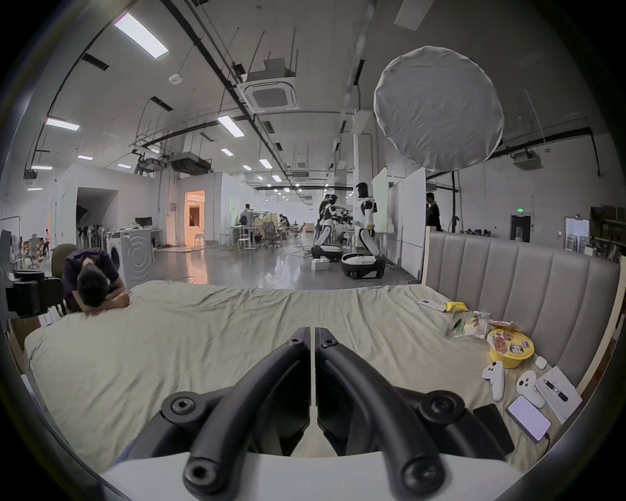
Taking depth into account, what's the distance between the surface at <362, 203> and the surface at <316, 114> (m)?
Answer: 4.709 m
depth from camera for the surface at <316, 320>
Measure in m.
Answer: 0.706 m
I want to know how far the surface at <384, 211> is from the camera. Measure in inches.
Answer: 145.5 in
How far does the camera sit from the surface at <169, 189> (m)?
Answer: 5.575 m
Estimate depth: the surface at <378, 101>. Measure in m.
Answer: 0.879 m
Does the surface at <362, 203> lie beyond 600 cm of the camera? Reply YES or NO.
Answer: NO
